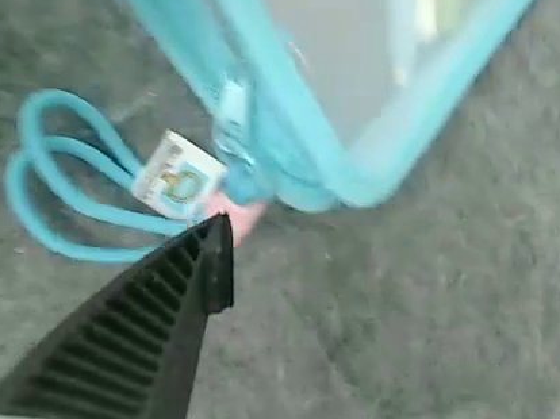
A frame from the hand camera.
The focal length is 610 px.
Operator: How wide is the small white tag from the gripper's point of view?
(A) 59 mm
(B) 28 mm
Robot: B
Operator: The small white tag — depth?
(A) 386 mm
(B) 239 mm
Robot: B
